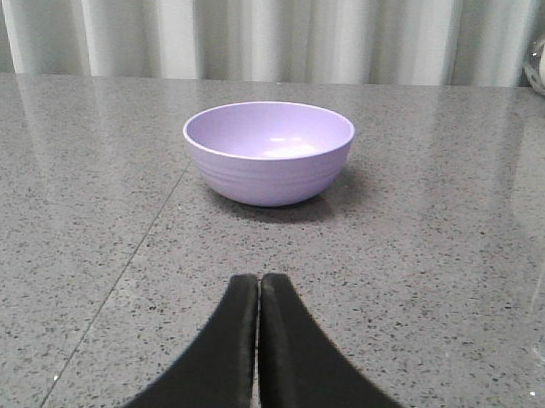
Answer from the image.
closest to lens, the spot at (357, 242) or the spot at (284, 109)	the spot at (357, 242)
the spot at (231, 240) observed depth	344 millimeters
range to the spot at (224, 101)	641 millimeters
